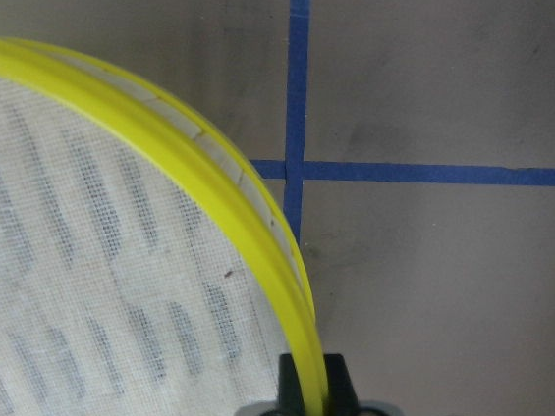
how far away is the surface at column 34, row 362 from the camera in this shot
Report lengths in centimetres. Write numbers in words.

Sixteen centimetres.

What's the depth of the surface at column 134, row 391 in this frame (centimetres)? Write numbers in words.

Sixteen centimetres.

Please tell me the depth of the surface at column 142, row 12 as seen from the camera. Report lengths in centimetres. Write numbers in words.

Twenty-two centimetres.

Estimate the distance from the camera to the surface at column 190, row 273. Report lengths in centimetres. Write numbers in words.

Fifteen centimetres.

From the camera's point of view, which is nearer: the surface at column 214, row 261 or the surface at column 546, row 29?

The surface at column 214, row 261.

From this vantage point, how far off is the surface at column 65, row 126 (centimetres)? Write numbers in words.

Fourteen centimetres.

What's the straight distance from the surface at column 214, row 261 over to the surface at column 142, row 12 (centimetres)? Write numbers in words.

Fourteen centimetres.

